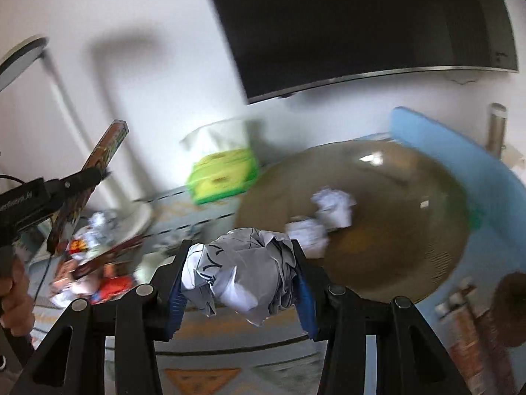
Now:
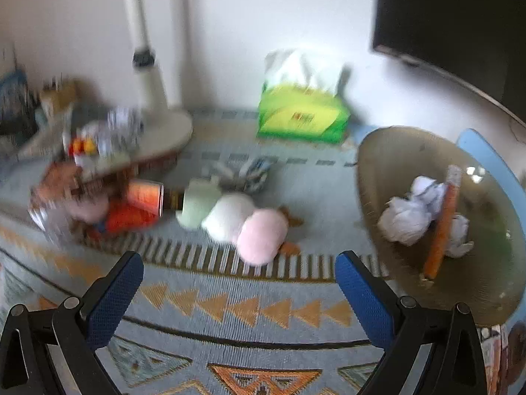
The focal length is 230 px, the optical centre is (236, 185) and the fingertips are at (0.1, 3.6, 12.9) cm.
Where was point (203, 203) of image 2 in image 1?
[148, 266]
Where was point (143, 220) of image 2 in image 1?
[123, 287]
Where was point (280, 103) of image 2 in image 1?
[202, 174]
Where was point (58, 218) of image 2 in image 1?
[69, 295]
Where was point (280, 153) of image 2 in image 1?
[213, 213]
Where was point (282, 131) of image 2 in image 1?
[213, 195]
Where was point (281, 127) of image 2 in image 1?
[211, 192]
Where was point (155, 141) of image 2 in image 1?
[126, 230]
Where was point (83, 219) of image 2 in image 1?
[84, 293]
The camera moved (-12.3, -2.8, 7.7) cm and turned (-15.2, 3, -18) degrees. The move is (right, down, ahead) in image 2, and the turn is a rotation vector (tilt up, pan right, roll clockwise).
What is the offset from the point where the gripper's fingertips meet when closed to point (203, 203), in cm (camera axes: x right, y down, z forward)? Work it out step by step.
In image 1: (148, 266)
Lens distortion: too large to triangulate
Depth by eye ≈ 22.7 cm
Right of the camera = (x − centre x) × depth ÷ focal length = (203 − 236) × 22.7 ÷ 230 = -3.3 cm
Down from the camera = (y − centre y) × depth ÷ focal length = (203 − 185) × 22.7 ÷ 230 = 1.8 cm
Offset = (right, down, depth) − fingertips = (-3.3, 1.8, 22.7) − (0.1, 3.6, 12.9) = (-3.4, -1.8, 9.8) cm
Would closing now pinch that exact spot? no
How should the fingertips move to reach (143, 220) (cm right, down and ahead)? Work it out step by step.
In image 1: (123, 287)
Lens distortion: too large to triangulate
Depth by eye ≈ 23.7 cm
Right of the camera ≈ -10.3 cm
Down from the camera ≈ 3.8 cm
Offset = (right, down, depth) − fingertips = (-10.3, 3.8, 23.7) − (0.1, 3.6, 12.9) = (-10.4, 0.2, 10.8) cm
Would closing now pinch that exact spot? no
